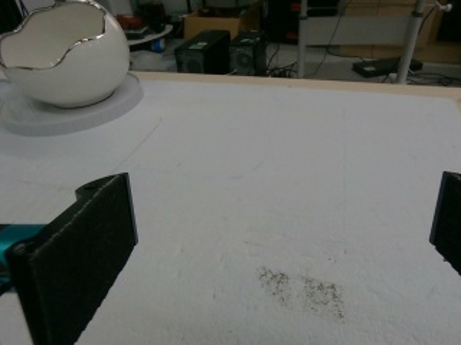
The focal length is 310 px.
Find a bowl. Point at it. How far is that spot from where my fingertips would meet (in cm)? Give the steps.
Where the fingertips would meet: at (273, 190), depth ≈ 11.2 cm
Bowl: at (61, 66), depth ≈ 31.2 cm
Forward = object depth − fingertip depth = 31.2 − 11.2 = 20.0 cm
Right of the fingertips ≈ -19.7 cm
Down from the fingertips ≈ -11.2 cm
Total distance = √(forward² + right² + down²) = √(20.0² + (-19.7)² + (-11.2)²) = 30.2 cm
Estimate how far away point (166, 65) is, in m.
2.460
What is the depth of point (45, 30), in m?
0.382
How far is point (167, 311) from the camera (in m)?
0.177
